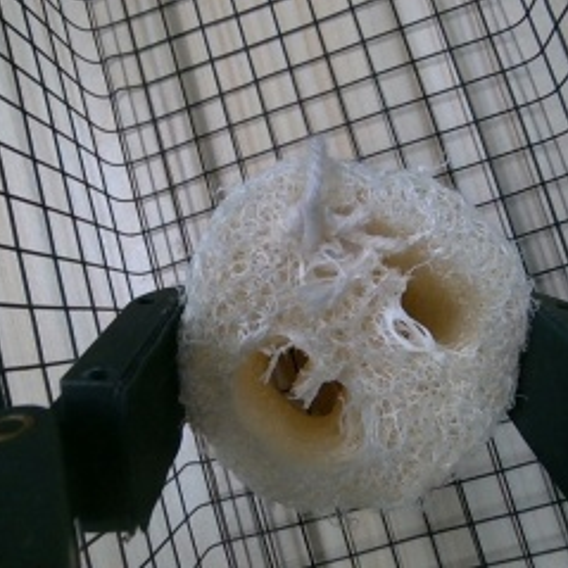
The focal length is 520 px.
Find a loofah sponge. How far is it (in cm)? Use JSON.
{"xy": [355, 319], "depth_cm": 7.3}
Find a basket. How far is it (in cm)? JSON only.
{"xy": [141, 136], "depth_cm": 18.3}
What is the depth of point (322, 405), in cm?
7.7
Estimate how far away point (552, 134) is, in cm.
16.3
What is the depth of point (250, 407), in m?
0.076
